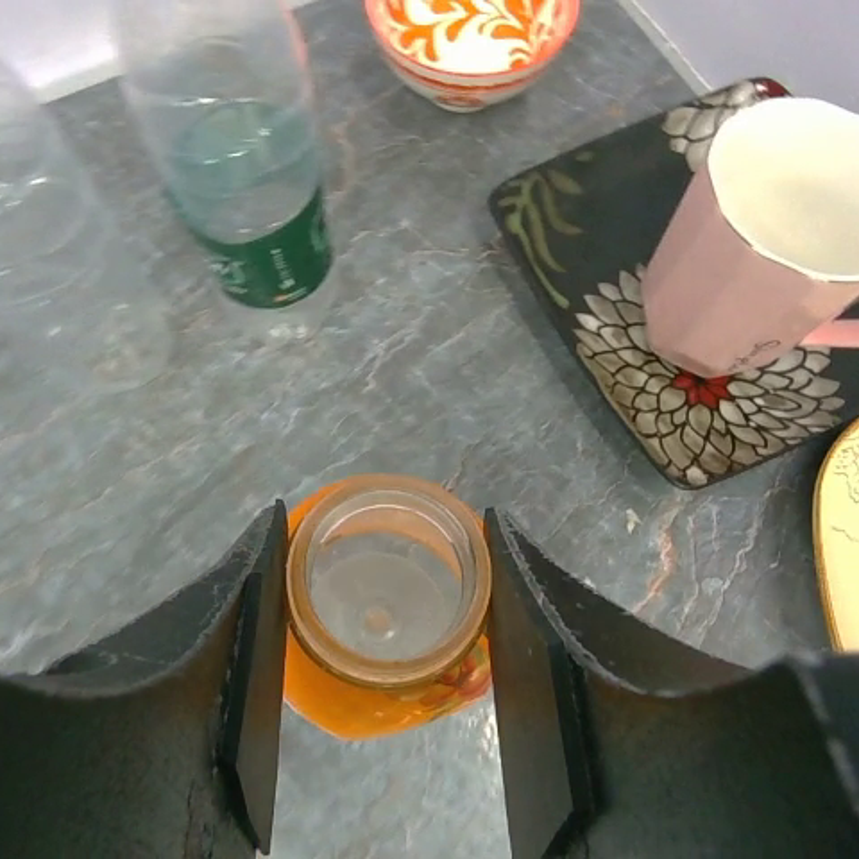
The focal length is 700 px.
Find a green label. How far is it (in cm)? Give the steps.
Location: (274, 269)
Opposite edges: (220, 280), (328, 238)
Span in pixels = sqrt((328 - 220)**2 + (280 - 238)**2) = 116 px
Real span ~ 4.9 cm
Depth = focal length * real span / span in pixels = 700 * 4.9 / 116 = 29.6 cm
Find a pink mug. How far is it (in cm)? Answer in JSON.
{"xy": [807, 210], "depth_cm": 27.5}
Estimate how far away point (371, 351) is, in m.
0.369
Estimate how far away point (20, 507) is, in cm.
34.1
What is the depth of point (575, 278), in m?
0.369
